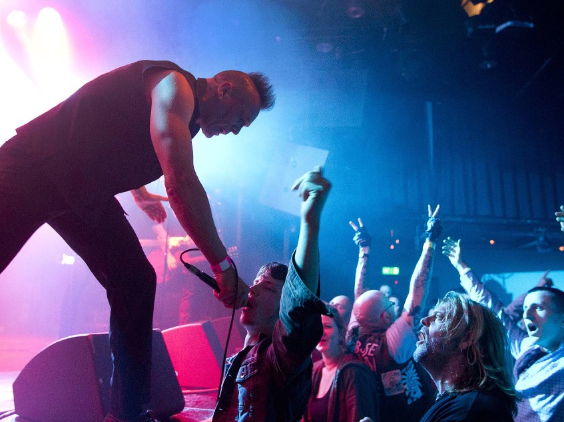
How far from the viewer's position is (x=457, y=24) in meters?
6.16

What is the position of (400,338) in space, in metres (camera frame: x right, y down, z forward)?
(0.84, 0.91, 2.82)

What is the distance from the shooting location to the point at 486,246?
37.1 feet

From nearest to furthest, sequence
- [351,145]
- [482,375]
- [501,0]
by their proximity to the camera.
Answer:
1. [482,375]
2. [501,0]
3. [351,145]

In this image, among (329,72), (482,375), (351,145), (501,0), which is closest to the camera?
(482,375)

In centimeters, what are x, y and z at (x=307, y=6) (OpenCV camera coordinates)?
(37, -292, 572)

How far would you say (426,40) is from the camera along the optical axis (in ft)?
20.5

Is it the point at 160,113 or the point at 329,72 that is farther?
the point at 329,72

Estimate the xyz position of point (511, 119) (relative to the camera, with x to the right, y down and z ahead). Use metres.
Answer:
(5.77, -2.31, 9.88)

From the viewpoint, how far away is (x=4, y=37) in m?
5.97

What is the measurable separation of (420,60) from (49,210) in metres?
6.52

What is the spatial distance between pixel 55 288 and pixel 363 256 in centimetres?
1053

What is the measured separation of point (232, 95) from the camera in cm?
164

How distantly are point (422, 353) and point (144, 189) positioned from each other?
1624 mm

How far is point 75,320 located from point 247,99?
878cm

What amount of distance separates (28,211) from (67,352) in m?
0.93

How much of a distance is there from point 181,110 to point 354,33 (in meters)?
5.59

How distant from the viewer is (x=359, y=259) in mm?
4211

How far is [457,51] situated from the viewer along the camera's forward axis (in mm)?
6947

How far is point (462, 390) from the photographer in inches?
61.1

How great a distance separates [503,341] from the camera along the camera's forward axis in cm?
171

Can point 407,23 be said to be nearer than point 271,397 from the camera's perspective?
No
